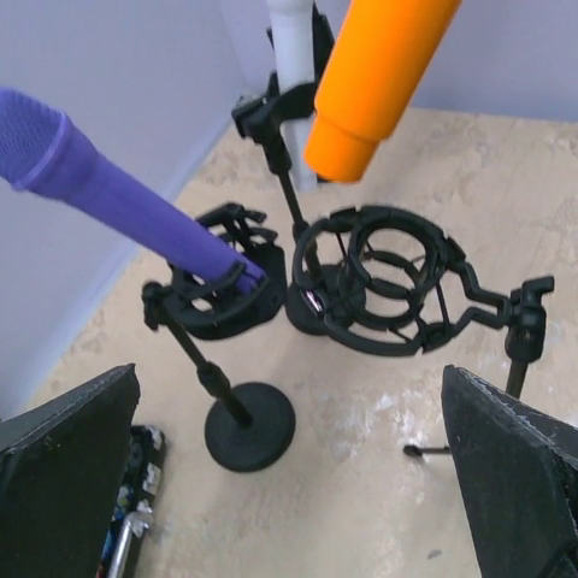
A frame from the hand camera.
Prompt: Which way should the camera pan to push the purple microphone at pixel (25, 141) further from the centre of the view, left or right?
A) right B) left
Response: A)

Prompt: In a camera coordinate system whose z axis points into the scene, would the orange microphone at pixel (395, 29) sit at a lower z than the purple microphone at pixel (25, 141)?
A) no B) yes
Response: B)

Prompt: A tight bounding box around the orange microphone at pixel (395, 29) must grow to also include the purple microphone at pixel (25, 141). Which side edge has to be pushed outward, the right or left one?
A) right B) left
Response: B)

